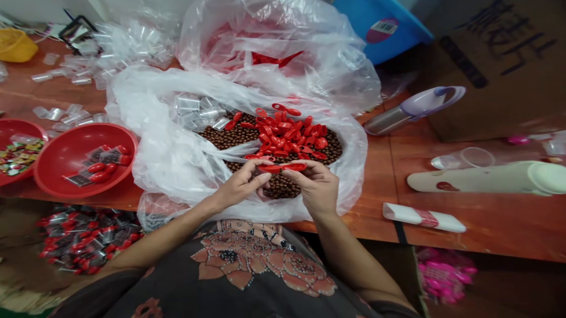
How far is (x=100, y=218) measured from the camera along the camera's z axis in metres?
0.401

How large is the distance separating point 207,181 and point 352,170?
34.5cm

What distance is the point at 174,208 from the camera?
1.006ft

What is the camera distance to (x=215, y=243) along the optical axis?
0.633 ft

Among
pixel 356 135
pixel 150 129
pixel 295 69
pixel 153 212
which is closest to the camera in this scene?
pixel 150 129

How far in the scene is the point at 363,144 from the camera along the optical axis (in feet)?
1.394

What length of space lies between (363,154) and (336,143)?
3.03 inches

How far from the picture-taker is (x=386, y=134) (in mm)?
574

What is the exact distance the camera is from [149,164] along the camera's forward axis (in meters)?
0.241

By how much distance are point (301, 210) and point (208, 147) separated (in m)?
0.285

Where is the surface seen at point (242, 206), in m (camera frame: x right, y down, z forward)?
(-0.089, 0.140, 0.327)

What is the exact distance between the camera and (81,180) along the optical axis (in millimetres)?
270

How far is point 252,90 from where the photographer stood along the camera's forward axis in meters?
0.406

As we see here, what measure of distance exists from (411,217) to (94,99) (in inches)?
40.45

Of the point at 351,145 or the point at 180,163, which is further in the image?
the point at 351,145

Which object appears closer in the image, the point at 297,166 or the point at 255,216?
the point at 297,166

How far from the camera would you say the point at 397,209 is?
0.467 metres

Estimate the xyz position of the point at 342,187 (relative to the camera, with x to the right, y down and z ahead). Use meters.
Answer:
(0.129, 0.089, 0.412)

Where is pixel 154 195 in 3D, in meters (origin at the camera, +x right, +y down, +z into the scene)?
(-0.326, 0.125, 0.321)

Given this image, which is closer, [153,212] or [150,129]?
[150,129]

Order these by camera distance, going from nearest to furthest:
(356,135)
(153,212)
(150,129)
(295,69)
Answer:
1. (150,129)
2. (153,212)
3. (356,135)
4. (295,69)

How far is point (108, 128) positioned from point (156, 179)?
260 millimetres

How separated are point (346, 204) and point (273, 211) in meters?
0.182
